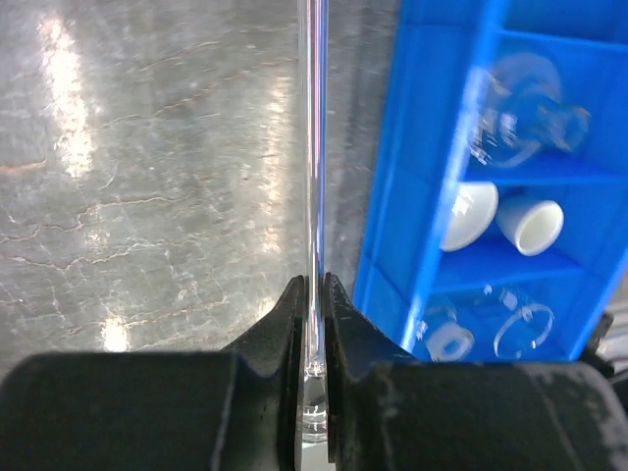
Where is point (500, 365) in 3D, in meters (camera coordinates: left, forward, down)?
(-0.016, 0.034, 0.012)

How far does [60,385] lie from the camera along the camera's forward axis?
3.3cm

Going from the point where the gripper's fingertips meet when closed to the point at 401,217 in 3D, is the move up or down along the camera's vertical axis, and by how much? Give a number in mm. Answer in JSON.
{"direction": "up", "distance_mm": 31}

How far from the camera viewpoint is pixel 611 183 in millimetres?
296

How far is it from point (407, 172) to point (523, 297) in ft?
0.629

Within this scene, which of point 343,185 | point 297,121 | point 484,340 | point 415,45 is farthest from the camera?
point 484,340

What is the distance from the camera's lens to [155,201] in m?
0.241

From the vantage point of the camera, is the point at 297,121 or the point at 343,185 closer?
the point at 297,121

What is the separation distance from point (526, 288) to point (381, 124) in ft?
0.763

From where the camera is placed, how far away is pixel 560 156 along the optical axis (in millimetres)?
305

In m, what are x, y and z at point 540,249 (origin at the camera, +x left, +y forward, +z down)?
(-0.184, 0.318, 0.011)

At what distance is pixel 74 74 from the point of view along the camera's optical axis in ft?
0.645

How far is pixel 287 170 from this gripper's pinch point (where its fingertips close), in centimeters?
13.0

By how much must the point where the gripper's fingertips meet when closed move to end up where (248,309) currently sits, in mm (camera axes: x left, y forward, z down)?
(54, 155, 39)

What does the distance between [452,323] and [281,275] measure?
5.21 inches

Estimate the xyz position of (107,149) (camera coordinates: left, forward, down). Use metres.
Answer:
(0.121, 0.218, -0.050)

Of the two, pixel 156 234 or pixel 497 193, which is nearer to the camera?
pixel 156 234

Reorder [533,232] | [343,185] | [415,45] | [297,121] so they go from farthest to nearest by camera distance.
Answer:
[533,232], [343,185], [297,121], [415,45]

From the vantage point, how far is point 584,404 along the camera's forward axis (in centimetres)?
3.3

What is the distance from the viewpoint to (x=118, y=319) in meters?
0.270

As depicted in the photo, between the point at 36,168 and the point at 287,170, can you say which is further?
the point at 287,170

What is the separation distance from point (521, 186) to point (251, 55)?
25.0 centimetres

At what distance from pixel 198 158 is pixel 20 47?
98mm

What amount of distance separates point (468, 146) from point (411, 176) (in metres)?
0.049

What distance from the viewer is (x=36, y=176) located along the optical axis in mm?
212

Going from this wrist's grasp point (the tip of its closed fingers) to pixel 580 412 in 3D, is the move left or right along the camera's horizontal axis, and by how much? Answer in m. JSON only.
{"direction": "right", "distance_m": 0.024}

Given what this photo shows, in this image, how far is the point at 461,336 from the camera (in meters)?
0.275
